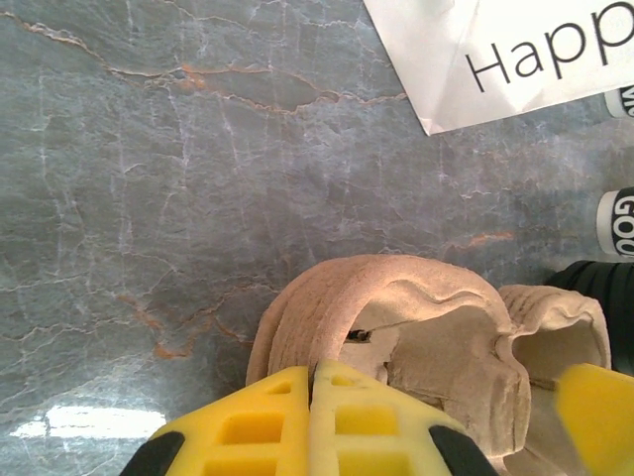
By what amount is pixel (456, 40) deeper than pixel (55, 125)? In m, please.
0.051 metres
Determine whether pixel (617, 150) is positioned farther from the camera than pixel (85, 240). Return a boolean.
true
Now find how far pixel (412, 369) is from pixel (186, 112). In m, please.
0.143 metres
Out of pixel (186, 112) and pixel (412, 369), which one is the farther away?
pixel (412, 369)
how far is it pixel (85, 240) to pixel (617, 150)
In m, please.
0.477 metres
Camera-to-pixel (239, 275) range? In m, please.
0.157 metres
